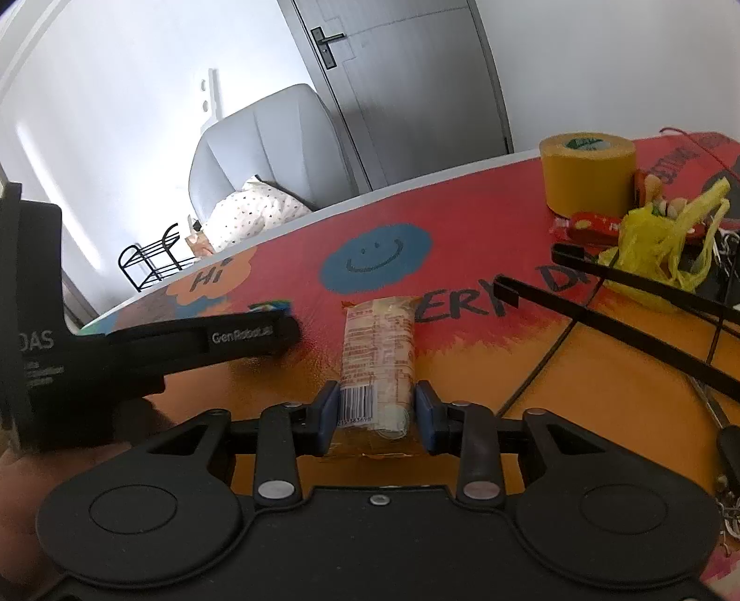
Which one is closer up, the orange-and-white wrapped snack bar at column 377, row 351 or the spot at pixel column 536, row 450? the spot at pixel column 536, row 450
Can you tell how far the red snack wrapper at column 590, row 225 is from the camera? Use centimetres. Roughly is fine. 20 centimetres
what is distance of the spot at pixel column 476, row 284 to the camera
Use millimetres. 219 millimetres
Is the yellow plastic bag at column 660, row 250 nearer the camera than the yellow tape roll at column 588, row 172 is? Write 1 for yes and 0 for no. 1
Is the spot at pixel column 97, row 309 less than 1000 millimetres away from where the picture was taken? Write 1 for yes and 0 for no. 0
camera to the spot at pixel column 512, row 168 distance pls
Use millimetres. 330 millimetres
